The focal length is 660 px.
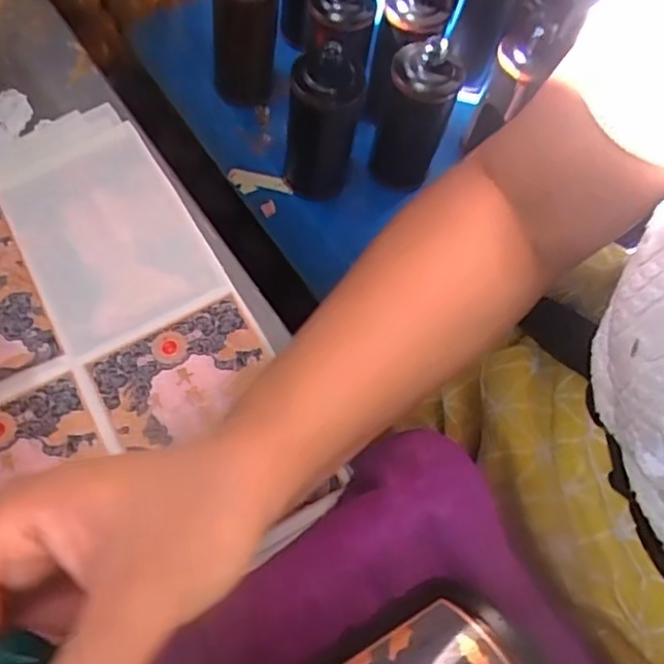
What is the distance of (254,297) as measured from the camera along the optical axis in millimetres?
403

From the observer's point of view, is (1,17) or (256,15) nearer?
(1,17)

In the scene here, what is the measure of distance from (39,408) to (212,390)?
9.8 cm

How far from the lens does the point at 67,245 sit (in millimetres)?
419

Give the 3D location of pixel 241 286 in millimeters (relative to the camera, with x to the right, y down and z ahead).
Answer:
(-56, -29, 406)

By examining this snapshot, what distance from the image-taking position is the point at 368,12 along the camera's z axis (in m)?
0.741

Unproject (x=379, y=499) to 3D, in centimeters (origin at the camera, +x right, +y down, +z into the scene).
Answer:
(2.3, 8.2, 32.6)

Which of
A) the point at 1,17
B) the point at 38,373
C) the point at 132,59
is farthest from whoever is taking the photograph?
the point at 132,59

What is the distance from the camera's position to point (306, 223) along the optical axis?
81.9 cm

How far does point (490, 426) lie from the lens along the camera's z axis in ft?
1.376

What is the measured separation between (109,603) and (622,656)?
0.299m

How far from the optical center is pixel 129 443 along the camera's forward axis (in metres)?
0.364

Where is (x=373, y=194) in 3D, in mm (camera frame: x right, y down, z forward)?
(53, -175, 836)

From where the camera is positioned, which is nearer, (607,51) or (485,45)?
(607,51)

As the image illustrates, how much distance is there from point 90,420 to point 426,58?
1.735 feet

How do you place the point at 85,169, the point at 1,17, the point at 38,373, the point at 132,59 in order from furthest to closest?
the point at 132,59
the point at 1,17
the point at 85,169
the point at 38,373

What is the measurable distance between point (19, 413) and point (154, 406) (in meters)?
0.075

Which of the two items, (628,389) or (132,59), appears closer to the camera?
(628,389)

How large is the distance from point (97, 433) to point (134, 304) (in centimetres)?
8.3

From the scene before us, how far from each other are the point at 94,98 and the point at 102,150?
1.64 inches

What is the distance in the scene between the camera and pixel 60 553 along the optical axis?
0.198 metres

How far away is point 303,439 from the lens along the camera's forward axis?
0.259 metres

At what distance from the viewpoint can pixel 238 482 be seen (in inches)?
9.18
